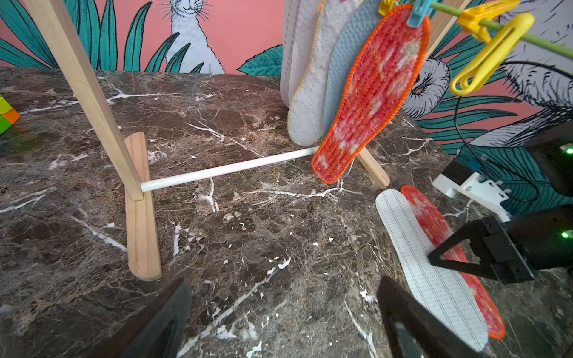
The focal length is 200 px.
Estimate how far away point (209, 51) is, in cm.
50.5
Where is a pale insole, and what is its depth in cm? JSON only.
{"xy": [307, 109], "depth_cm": 34.8}
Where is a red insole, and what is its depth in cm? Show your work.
Pixel: (372, 92)
Edges: (346, 82), (399, 109)
Size in pixels = sqrt((399 - 346)**2 + (109 - 82)**2) = 59 px
Actual size ~ 7.4 cm
Distance from the camera = focal length * actual size / size in pixels = 200 * 7.4 / 59 = 25.1 cm
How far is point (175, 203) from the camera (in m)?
0.291
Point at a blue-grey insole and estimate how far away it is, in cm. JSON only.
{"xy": [339, 72], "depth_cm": 27.8}
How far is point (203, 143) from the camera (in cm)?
37.0
